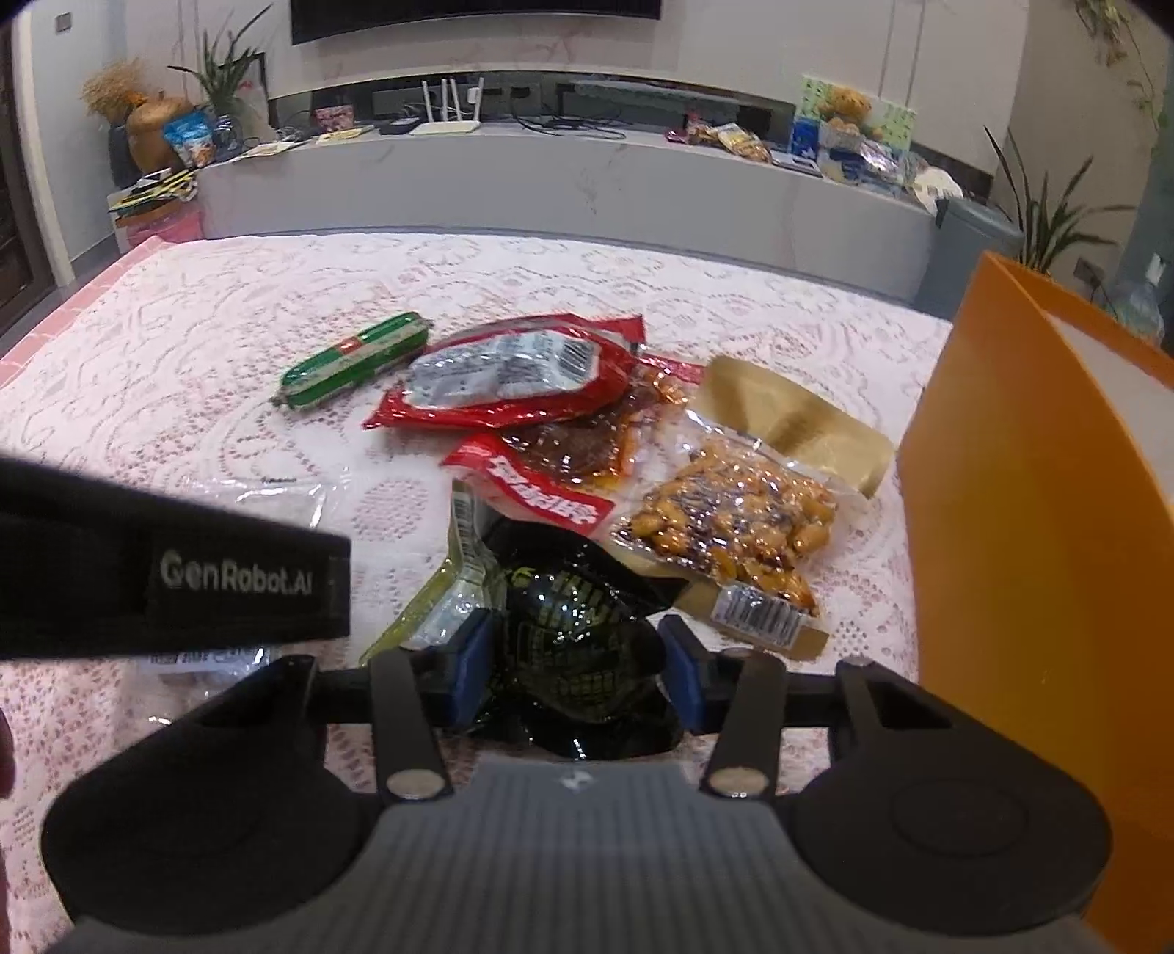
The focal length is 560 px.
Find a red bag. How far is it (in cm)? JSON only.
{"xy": [507, 372], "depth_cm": 21.4}
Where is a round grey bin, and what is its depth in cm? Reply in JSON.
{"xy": [972, 230], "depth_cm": 102.2}
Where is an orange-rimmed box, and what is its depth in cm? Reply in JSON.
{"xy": [1037, 448], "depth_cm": 12.5}
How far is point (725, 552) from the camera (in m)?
0.18
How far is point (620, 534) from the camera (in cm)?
19.3
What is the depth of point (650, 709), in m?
0.13
